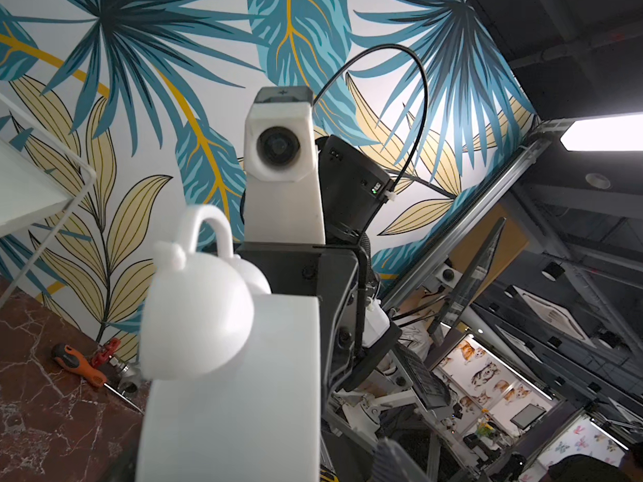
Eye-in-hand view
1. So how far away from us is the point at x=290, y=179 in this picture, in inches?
about 7.2 inches
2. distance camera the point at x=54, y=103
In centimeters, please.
about 55.8 centimeters
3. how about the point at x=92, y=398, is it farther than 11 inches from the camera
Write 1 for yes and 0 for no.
1
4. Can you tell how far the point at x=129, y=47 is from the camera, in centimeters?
about 57.7 centimeters
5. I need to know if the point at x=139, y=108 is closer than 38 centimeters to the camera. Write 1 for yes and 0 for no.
0
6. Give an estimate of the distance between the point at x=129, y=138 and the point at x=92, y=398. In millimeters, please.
about 439 millimeters
